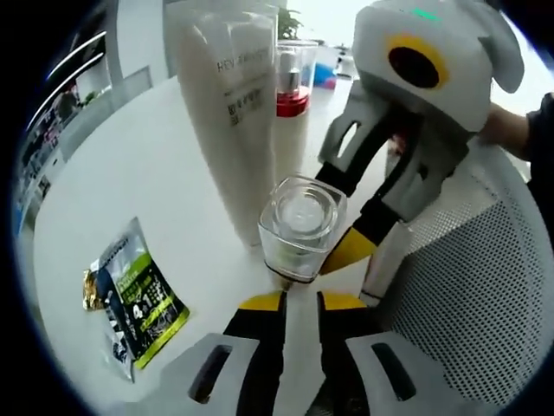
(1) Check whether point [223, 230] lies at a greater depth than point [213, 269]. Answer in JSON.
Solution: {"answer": true}
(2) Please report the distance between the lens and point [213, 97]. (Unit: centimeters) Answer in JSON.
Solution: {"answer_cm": 4.7}
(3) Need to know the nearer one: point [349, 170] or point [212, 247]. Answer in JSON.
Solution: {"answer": "point [349, 170]"}
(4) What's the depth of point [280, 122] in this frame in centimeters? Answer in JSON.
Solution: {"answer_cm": 10.1}
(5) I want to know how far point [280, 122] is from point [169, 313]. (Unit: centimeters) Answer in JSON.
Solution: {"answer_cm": 19.2}
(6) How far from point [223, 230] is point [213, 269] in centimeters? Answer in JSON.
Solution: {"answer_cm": 4.4}
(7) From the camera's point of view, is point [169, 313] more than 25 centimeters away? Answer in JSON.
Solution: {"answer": false}
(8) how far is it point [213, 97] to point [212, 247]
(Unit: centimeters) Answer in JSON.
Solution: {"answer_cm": 15.6}
